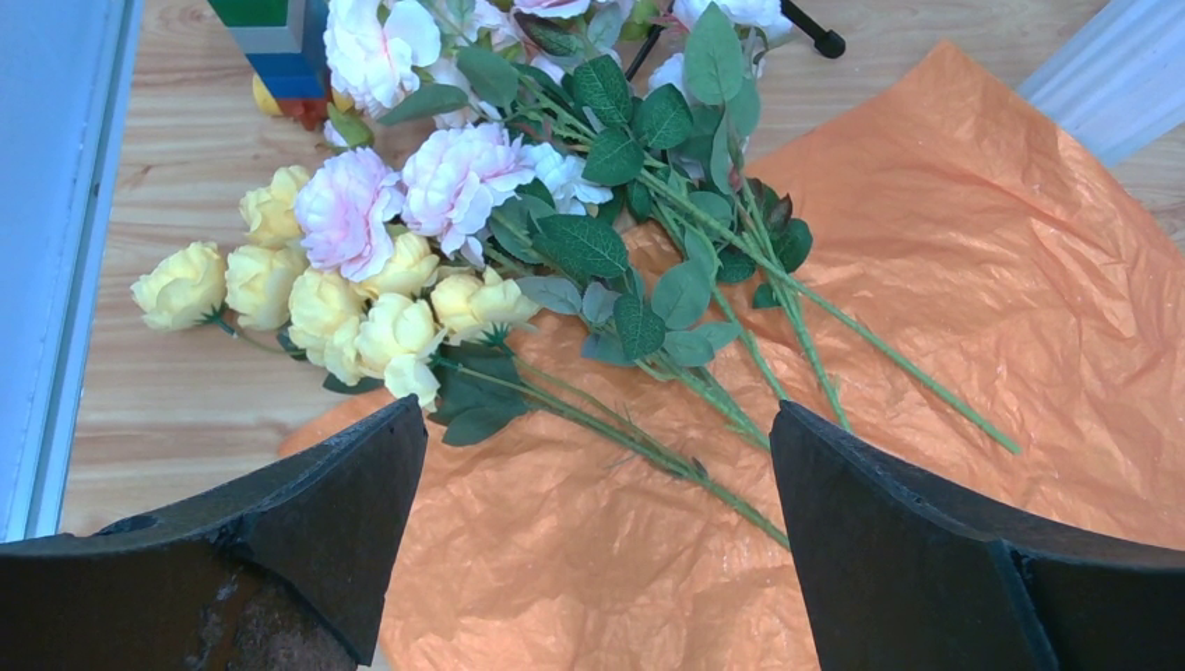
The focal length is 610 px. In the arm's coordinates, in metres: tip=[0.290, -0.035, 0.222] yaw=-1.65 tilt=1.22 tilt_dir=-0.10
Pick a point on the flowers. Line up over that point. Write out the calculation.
Flowers: pixel (463, 183)
Where the gripper would land: (581, 488)
Offset right in the image ≈ -0.063 m
Offset up in the image ≈ 0.137 m
Image right, in the arm's axes = (cos(yaw), sin(yaw)) = (cos(-1.65), sin(-1.65)) = (-0.079, -0.997)
Image up, in the arm's axes = (-sin(yaw), cos(yaw)) = (0.997, -0.079)
Move = offset right × image right + offset up × image up = -0.063 × (-0.079, -0.997) + 0.137 × (0.997, -0.079) = (0.142, 0.052) m
New position = tip + move = (0.290, -0.035) + (0.142, 0.052) = (0.432, 0.017) m
Distance to move = √(0.142² + 0.052²) = 0.151 m
Lined up before the move (within 0.02 m)? 0.151 ≥ 0.02, so no
